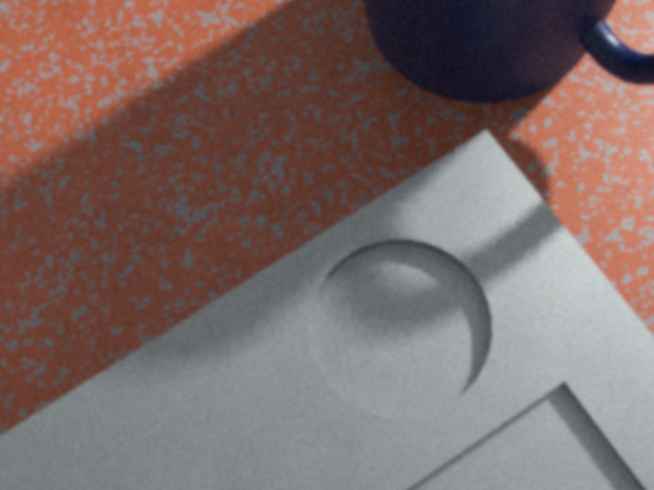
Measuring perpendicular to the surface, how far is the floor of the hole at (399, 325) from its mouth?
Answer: 0.2 in
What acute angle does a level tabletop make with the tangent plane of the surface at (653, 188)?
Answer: 0°
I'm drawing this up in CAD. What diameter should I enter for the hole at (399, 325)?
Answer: 2.1 in
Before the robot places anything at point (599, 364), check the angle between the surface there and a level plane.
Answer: 0°
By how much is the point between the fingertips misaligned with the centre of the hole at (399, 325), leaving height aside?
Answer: 2.4 in
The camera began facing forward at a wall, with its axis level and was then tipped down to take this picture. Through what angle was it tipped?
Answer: 70°
